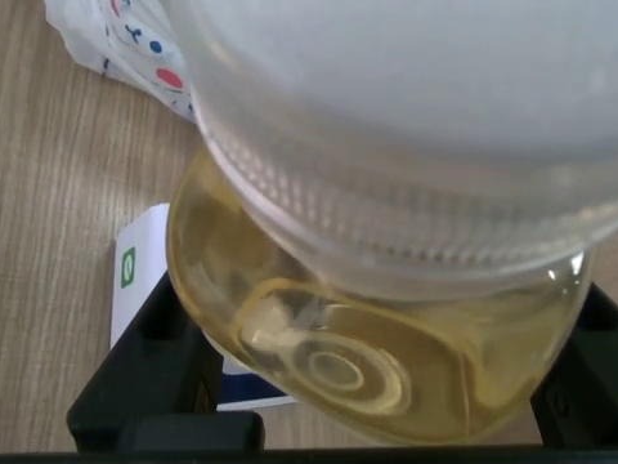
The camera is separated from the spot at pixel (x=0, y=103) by 216 millimetres.
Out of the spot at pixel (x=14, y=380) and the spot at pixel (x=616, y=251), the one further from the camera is the spot at pixel (x=616, y=251).
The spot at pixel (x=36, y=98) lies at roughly 227 millimetres from the camera.
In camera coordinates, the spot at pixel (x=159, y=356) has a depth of 78 millimetres.
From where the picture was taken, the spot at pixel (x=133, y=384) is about 73 millimetres away.
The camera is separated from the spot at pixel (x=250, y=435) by 63 millimetres.
